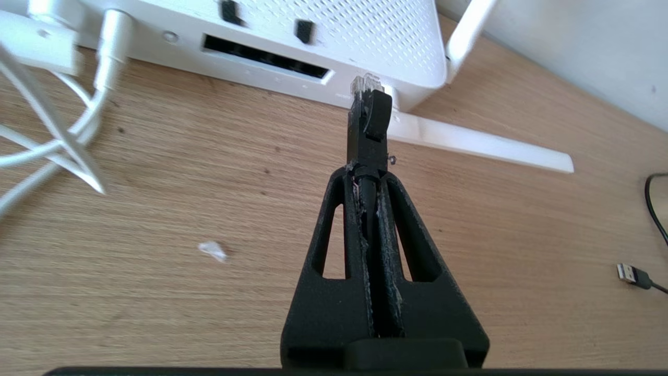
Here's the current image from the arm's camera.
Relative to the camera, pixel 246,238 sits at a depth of 5 in.
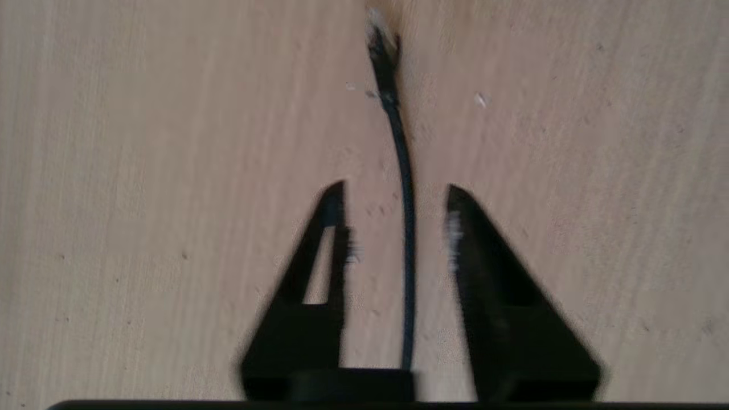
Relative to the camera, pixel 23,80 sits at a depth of 8 in.
